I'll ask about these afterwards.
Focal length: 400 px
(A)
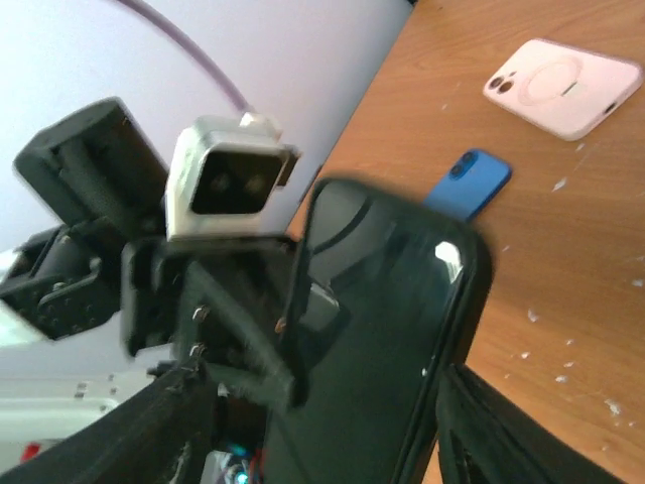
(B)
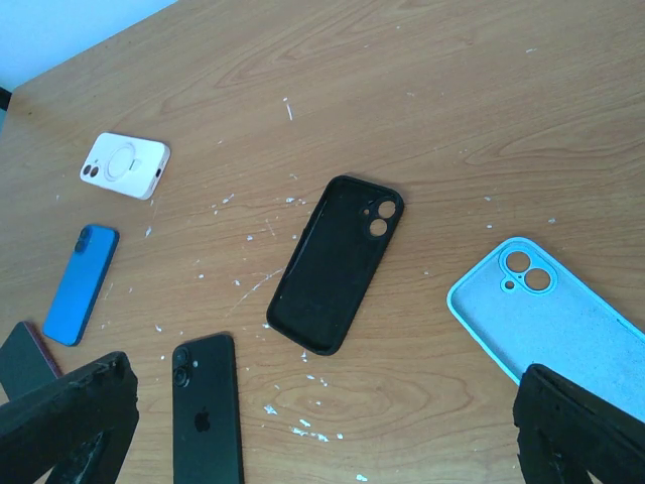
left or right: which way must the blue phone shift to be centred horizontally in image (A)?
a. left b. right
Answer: a
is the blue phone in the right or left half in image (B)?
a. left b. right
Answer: a
